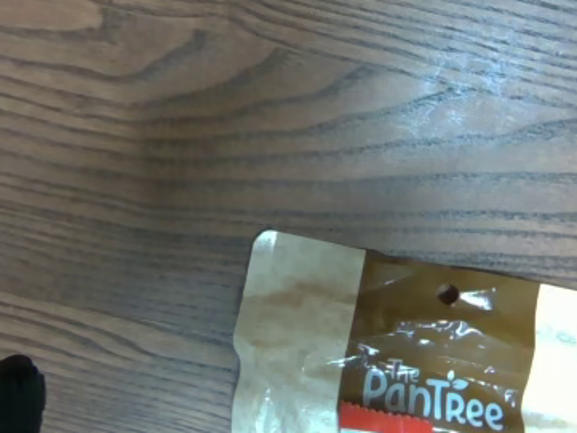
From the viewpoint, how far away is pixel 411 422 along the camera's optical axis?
18.2 centimetres

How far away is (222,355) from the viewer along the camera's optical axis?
0.220 m

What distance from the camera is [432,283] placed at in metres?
0.198

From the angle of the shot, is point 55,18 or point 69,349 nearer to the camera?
point 55,18

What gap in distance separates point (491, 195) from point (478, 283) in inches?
1.35

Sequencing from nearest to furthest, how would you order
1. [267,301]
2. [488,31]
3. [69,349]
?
[488,31], [267,301], [69,349]

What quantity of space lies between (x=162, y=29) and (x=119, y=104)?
0.033m

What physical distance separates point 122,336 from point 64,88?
103 millimetres

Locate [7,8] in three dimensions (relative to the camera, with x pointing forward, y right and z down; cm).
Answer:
(19.4, -10.4, -7.7)

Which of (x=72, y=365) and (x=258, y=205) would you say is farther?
(x=72, y=365)

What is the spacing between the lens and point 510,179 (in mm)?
192

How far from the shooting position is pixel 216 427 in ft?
0.751

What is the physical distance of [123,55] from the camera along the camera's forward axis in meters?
0.194

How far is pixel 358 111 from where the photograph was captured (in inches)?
7.53

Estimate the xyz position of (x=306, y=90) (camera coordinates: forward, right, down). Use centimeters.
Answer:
(19.1, 0.7, -4.7)

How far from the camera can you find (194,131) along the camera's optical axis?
0.651 ft

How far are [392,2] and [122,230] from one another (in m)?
0.135

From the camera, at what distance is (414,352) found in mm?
193

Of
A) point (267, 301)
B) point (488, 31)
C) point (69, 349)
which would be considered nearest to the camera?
point (488, 31)

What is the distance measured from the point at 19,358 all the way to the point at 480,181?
0.528ft

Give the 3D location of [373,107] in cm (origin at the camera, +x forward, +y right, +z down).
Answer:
(19.0, 3.1, -4.0)

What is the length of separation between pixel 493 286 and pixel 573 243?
0.035m
